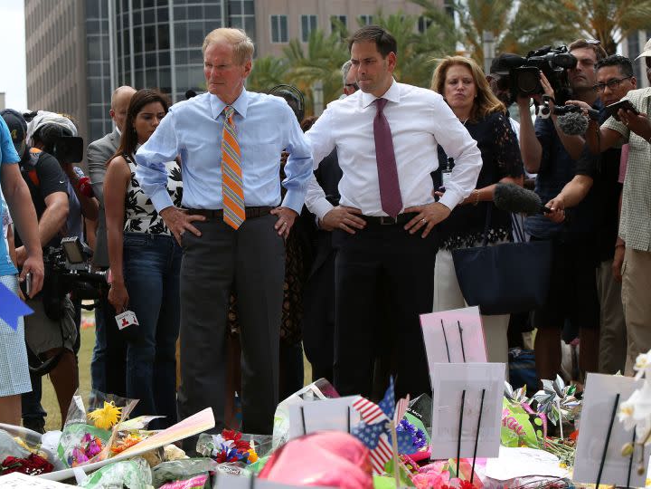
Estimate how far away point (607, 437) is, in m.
3.434
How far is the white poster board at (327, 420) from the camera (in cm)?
323.0
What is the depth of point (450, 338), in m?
4.711
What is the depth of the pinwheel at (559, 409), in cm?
552.7
